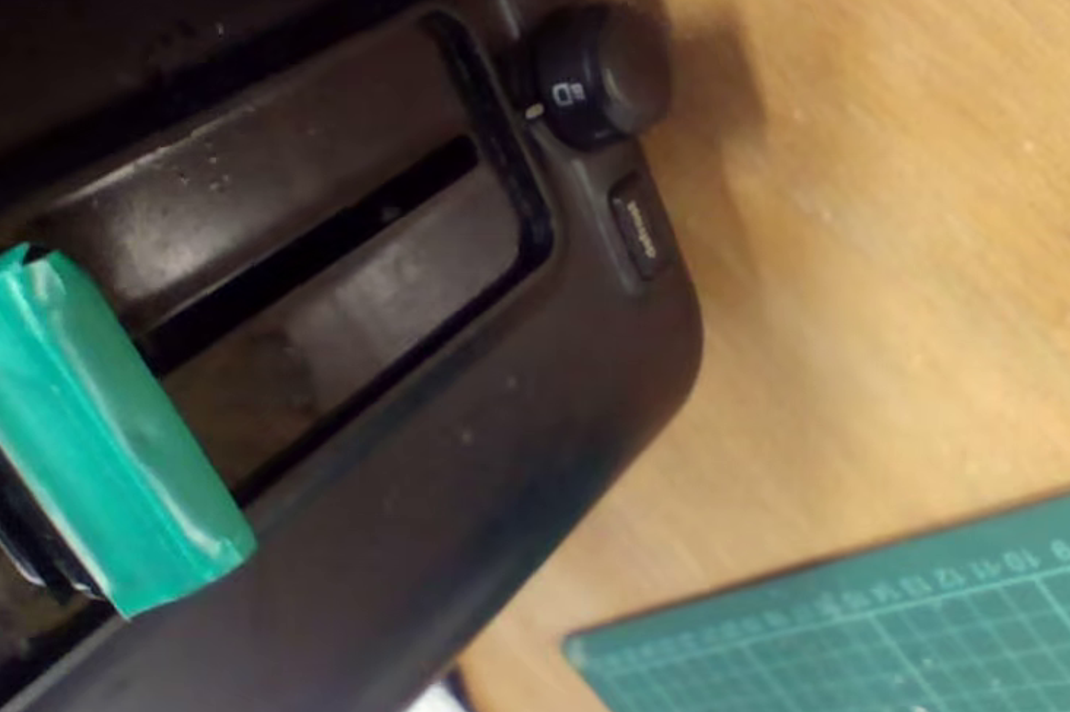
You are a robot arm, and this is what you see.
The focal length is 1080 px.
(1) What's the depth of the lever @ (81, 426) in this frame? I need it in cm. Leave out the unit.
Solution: 16.6
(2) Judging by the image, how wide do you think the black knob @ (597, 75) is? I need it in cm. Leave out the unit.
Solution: 3.8
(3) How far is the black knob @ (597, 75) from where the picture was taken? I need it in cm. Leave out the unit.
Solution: 27.3
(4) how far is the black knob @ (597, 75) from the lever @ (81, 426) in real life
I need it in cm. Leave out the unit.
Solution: 15.7
